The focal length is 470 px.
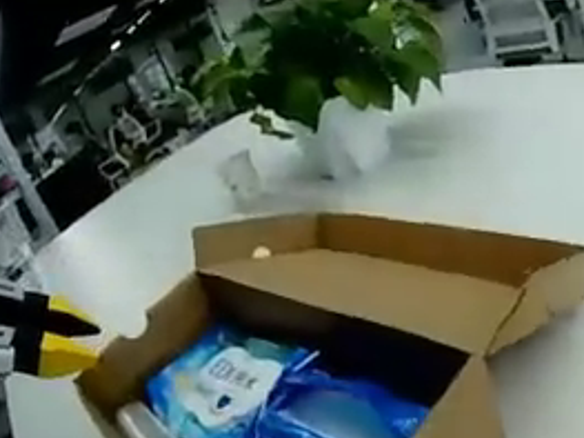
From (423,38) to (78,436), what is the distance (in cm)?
66.3

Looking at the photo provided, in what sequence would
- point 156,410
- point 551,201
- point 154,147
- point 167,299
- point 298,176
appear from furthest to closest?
point 154,147 → point 298,176 → point 551,201 → point 167,299 → point 156,410

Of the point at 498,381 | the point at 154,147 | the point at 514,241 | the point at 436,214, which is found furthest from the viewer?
the point at 154,147

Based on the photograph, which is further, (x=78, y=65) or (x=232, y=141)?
(x=78, y=65)

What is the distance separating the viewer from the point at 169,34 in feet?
18.88

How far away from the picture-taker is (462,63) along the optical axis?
4.07 meters

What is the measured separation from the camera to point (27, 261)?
3.426 ft

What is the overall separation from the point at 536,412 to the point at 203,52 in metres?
6.30

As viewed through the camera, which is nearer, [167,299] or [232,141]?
[167,299]

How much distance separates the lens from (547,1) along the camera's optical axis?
271.6 cm

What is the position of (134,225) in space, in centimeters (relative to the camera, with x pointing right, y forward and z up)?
(-38.2, 109.3, -0.9)

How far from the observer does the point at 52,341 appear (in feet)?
0.98

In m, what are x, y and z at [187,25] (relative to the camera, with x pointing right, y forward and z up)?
(-1.450, 5.783, 2.561)

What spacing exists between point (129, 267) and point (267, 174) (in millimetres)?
322

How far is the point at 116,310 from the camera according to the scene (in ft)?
2.24

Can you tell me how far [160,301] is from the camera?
40.1 centimetres

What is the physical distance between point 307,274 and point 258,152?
799 mm

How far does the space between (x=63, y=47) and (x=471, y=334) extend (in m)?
6.42

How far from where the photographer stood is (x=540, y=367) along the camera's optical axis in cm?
26.9

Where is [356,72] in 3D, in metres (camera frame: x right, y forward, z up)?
(0.082, 0.619, 0.202)

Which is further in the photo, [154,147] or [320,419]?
[154,147]

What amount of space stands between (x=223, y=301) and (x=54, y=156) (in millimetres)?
5927

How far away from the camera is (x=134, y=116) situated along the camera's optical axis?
18.997 feet
